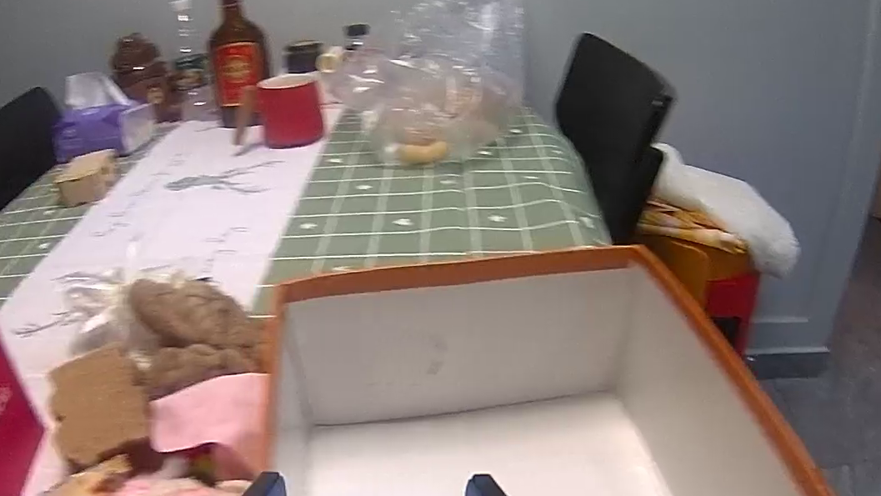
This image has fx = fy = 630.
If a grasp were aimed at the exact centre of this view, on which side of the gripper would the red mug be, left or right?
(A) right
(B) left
B
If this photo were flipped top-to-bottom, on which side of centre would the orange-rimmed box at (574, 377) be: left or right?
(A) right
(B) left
A
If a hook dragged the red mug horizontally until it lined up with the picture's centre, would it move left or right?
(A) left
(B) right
B
